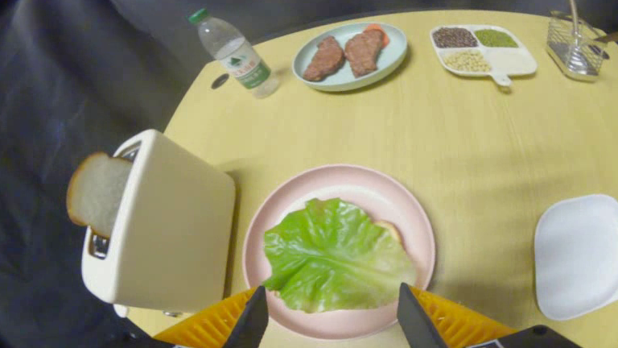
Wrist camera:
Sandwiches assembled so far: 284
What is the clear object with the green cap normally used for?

It is normally used for holding water or another drink.

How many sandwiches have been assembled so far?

So far, 284 sandwiches have been assembled.

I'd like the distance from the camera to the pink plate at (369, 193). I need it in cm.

28.5

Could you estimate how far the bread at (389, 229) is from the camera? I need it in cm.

24.7

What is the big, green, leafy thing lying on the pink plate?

It is a lettuce leaf.

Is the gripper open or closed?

The gripper is open.

